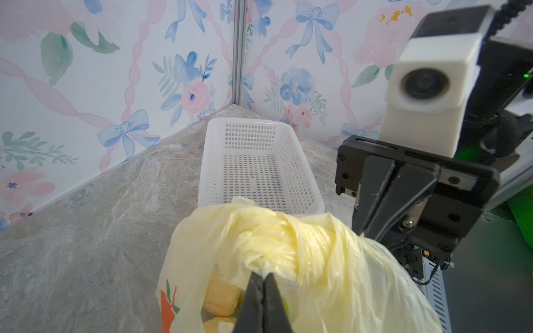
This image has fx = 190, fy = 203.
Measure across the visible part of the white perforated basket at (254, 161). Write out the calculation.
Real size ≈ 26.4 cm
Opposite edges: (202, 161), (310, 169)
Size in pixels = sqrt((310 - 202)^2 + (169 - 161)^2) = 108 px
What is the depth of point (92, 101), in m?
0.430
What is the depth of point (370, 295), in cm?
9.1
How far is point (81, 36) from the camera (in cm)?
37.4
